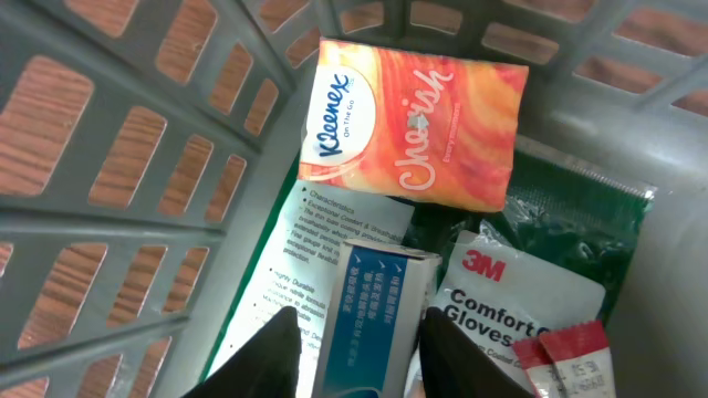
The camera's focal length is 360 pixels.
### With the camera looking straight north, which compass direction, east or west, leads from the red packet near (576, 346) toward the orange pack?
west

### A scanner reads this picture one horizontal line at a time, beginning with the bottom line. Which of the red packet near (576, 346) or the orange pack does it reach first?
the red packet

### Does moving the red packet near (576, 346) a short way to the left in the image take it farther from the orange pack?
no

